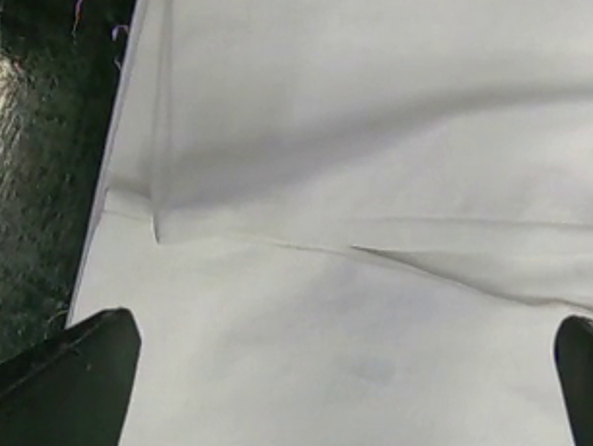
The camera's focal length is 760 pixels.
What depth would a depth sensor at the camera report for the spot at pixel 502,334 in centimeters? Approximately 32.0 cm.
Does the camera see the spot at pixel 489,216 from a shorter distance than the spot at pixel 80,382? Write 1 for yes and 0 for no. 0
In this image, which is closer: the spot at pixel 18,146 or the spot at pixel 92,359? The spot at pixel 92,359.
I need to know if the spot at pixel 446,437 is closer than 20 cm to the camera. Write 1 for yes and 0 for no. 0
Along the viewing direction, how far away is the spot at pixel 347,26 in centimeters? Approximately 28.1 cm.
Distance between the spot at pixel 18,146 and the spot at pixel 92,359 please
Measure in centimeters. Approximately 16.1 cm.
What's the spatial distance between the spot at pixel 489,216 and the spot at pixel 80,382 in centimeters? Approximately 22.1 cm.
